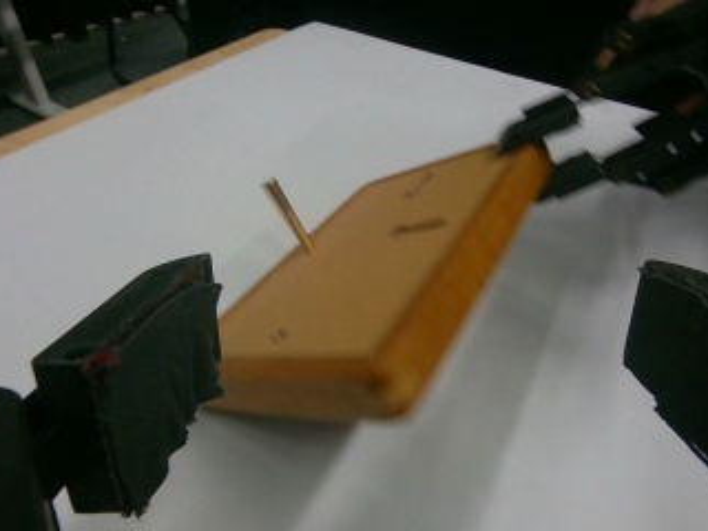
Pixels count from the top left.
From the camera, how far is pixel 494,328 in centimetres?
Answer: ~25.0 centimetres
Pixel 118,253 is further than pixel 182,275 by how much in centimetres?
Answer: ~19.1 centimetres
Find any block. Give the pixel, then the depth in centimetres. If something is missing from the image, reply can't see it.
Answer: 386,299, 16.2 centimetres
